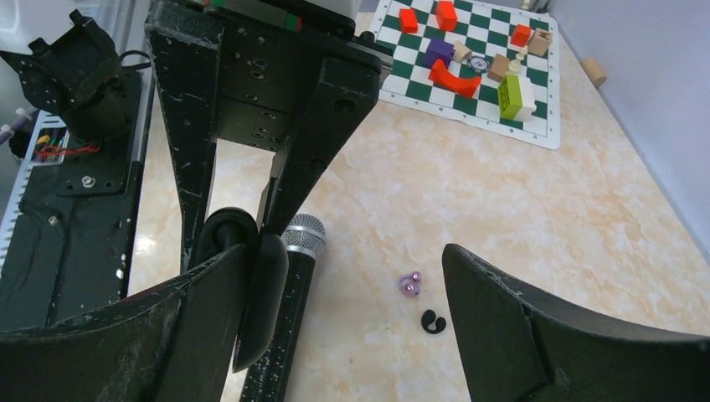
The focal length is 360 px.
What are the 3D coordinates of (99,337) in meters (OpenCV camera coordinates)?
(-0.043, 0.023, 0.060)

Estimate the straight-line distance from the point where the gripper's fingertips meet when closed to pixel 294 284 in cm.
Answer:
22.7

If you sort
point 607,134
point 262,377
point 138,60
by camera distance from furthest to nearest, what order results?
point 607,134 > point 138,60 > point 262,377

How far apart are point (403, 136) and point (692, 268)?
0.41m

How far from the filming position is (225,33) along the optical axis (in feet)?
0.38

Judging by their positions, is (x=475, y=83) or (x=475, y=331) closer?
(x=475, y=331)

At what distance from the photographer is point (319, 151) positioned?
0.14 m

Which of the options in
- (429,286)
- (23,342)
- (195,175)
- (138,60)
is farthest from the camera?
(138,60)

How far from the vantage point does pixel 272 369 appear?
0.33 meters

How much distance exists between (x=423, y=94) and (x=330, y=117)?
1.522ft

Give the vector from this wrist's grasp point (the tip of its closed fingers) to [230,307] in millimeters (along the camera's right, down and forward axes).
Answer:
(-39, 16, -24)

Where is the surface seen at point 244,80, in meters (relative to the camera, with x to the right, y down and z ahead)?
(-0.043, -0.048, 0.141)

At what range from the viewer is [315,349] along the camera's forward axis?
0.37 metres

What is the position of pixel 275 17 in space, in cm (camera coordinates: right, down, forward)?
(-2.5, -5.9, 11.5)

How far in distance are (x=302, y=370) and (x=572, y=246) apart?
1.187 ft

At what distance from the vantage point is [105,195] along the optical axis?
416 millimetres

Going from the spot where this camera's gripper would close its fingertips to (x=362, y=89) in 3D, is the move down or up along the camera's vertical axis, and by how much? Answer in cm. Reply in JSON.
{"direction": "up", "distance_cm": 5.9}

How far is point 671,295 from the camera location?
1.447 feet

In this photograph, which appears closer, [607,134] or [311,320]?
[311,320]

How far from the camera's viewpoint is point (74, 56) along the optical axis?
0.34 meters

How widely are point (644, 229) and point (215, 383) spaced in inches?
22.54

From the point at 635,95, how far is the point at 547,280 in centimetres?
38.0

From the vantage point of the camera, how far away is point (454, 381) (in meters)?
0.37

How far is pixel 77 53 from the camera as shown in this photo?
347 mm

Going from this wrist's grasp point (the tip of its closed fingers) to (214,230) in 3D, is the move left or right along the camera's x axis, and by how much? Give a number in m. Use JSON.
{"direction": "left", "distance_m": 0.055}

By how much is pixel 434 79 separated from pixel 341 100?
48.8 centimetres

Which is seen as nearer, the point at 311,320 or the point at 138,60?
the point at 311,320
